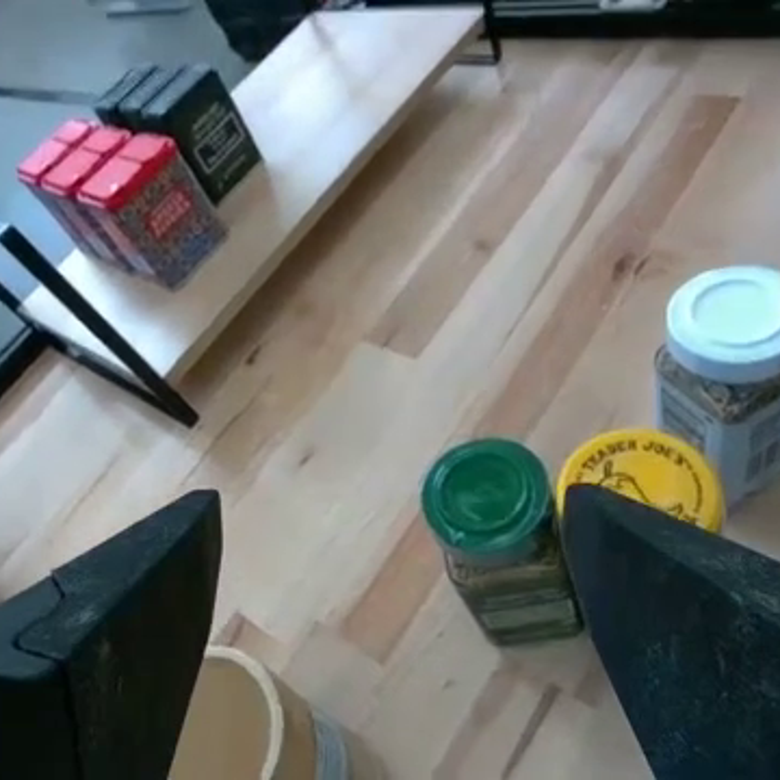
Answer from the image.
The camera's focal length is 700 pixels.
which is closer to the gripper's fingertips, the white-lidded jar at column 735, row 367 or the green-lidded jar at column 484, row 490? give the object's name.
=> green-lidded jar
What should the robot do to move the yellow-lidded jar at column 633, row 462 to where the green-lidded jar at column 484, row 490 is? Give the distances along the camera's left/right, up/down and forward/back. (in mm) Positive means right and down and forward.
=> -45, +11, +17
